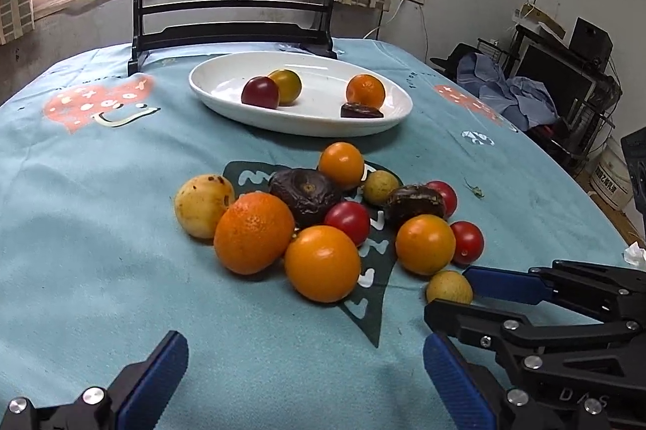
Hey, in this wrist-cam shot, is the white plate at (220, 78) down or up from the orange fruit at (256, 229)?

Up

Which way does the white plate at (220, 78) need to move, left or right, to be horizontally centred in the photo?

Right

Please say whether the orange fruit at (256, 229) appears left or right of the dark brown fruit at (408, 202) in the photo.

Left

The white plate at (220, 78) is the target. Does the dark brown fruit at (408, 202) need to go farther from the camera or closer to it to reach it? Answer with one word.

Farther

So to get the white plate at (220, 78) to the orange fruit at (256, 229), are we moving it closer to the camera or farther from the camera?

Closer

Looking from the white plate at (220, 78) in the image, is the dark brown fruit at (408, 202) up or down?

Down

